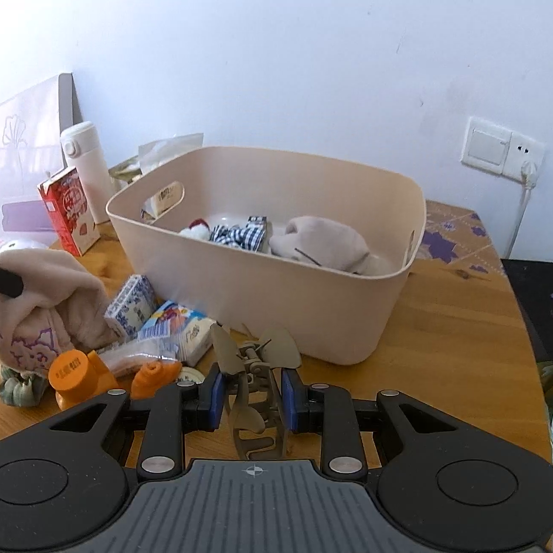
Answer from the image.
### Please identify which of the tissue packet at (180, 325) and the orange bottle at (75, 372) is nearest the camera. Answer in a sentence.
Between the tissue packet at (180, 325) and the orange bottle at (75, 372), the lens is nearest to the orange bottle.

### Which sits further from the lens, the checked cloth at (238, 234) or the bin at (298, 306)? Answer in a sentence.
Of the bin at (298, 306) and the checked cloth at (238, 234), the one farther from the camera is the checked cloth.

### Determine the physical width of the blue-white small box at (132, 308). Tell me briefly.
The blue-white small box at (132, 308) is roughly 3.8 centimeters across.

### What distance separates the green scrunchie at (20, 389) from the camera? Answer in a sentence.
In this image, the depth of the green scrunchie at (20, 389) is roughly 23.5 centimeters.

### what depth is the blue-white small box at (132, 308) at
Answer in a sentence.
The distance between the lens and the blue-white small box at (132, 308) is 28.5 centimeters.

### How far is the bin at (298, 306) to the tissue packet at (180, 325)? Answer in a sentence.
distance from the bin at (298, 306) to the tissue packet at (180, 325) is roughly 11.1 centimeters

